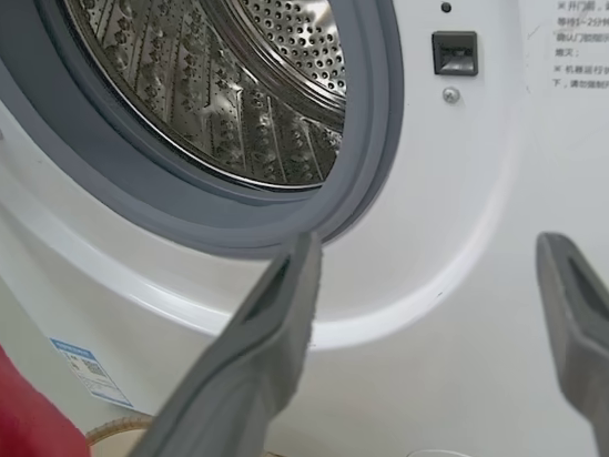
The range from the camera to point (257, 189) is 51.7 centimetres.
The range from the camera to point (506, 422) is 39.7 centimetres.
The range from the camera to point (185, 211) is 48.0 centimetres.
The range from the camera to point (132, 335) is 59.1 centimetres.
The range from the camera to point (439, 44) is 26.4 centimetres.
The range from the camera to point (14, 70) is 45.9 centimetres.
